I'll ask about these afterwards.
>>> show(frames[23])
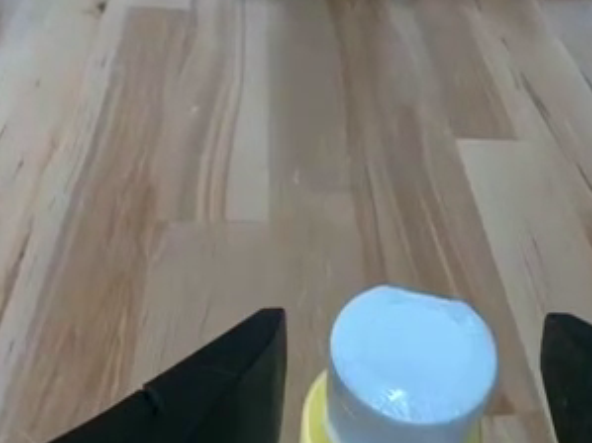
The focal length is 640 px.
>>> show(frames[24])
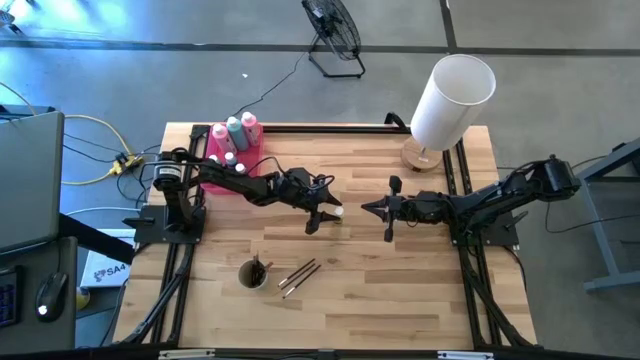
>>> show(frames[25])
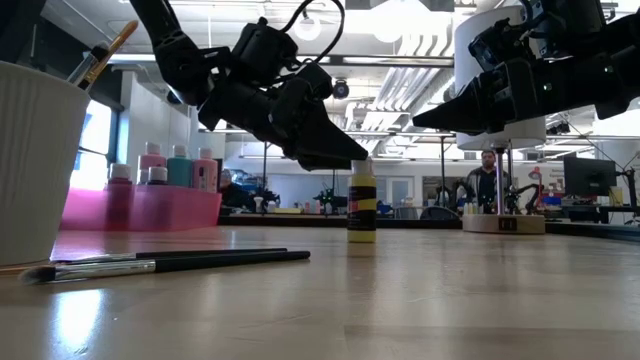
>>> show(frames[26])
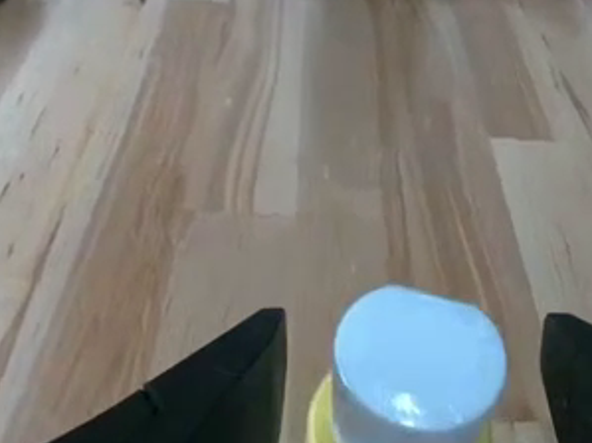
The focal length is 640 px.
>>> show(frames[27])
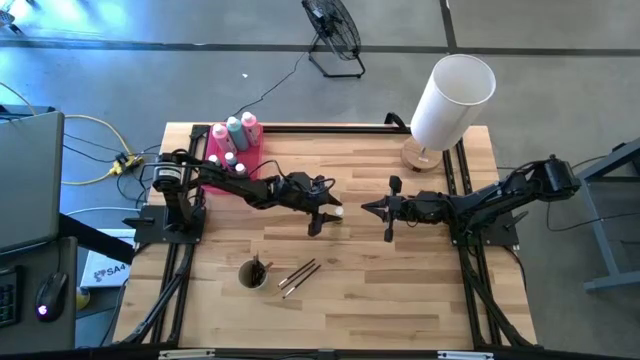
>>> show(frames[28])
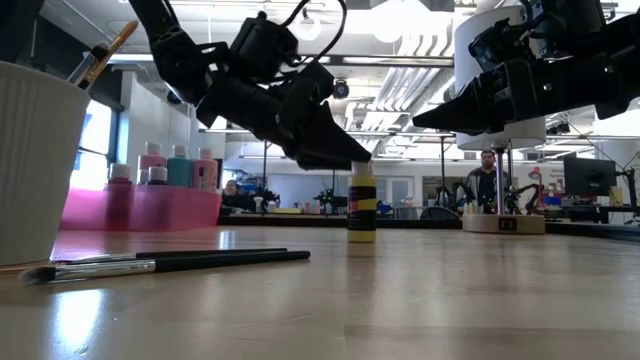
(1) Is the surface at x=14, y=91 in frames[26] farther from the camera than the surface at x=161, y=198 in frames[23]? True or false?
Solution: true
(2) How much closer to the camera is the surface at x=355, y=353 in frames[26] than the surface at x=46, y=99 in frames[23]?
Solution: 21.0 cm
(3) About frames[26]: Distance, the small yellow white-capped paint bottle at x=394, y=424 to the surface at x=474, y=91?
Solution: approximately 25.9 cm
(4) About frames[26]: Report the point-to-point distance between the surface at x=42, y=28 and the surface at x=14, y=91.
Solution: approximately 5.7 cm
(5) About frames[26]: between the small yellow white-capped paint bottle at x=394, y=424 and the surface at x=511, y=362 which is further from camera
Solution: the surface at x=511, y=362
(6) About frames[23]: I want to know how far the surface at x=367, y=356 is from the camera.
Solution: approximately 10.0 cm
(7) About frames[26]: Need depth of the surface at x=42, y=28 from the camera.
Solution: approximately 34.7 cm
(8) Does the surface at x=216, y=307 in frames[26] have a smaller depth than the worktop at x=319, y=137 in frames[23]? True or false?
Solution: true
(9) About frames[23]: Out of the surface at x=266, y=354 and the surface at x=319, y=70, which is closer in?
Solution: the surface at x=266, y=354
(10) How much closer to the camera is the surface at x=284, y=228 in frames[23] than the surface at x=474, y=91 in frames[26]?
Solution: 6.4 cm
